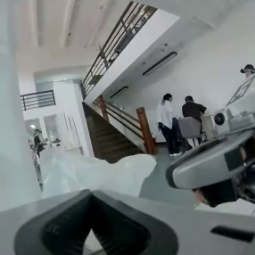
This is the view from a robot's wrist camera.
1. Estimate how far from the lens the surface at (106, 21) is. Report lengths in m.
approx. 4.209 m
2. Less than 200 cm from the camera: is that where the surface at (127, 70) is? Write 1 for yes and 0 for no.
0
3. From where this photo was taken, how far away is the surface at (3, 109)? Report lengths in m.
approx. 0.399 m
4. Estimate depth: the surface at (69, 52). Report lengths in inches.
approx. 195.5 in
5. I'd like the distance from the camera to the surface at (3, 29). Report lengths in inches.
approx. 15.5 in
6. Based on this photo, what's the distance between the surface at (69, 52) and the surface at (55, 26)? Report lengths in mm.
approx. 1320 mm
